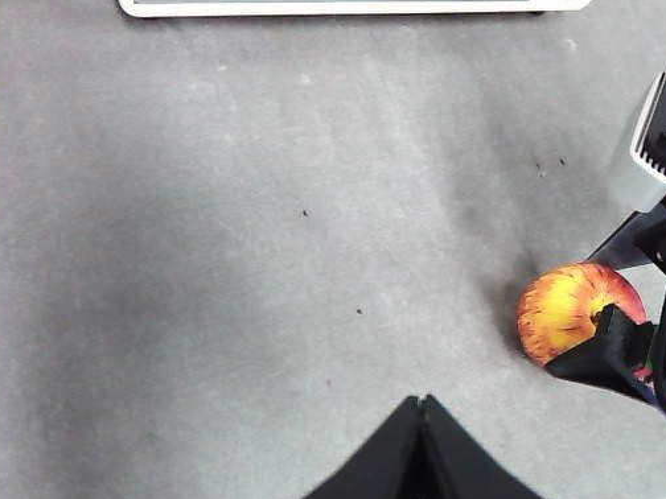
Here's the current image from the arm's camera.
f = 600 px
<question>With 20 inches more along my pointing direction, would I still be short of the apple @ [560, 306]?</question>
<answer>no</answer>
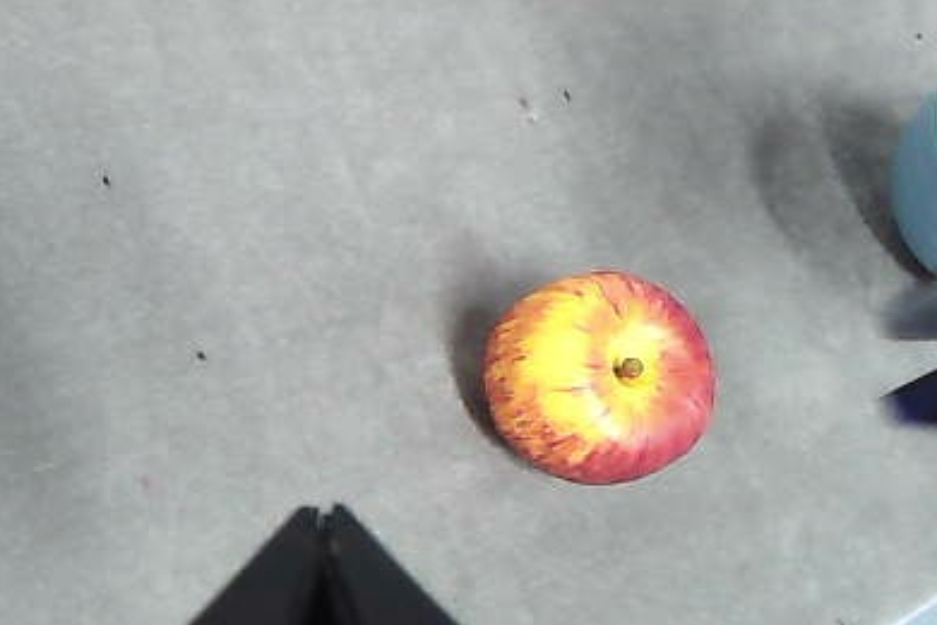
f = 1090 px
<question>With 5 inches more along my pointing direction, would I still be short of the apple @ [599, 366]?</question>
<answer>yes</answer>
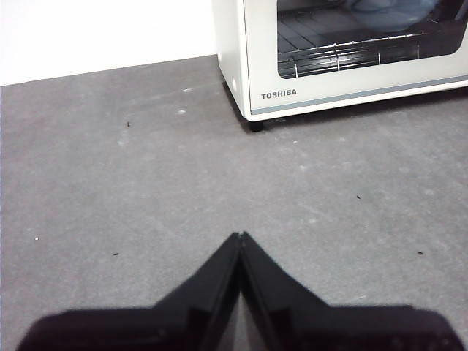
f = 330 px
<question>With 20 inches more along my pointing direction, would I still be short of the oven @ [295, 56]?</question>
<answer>no</answer>
